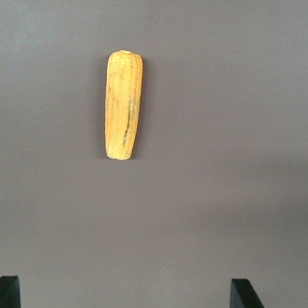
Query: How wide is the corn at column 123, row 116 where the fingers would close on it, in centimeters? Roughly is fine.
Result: About 5 centimeters.
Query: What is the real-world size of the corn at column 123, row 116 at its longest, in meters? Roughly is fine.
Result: About 0.16 meters.
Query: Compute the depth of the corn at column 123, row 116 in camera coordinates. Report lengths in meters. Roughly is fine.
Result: About 0.51 meters.
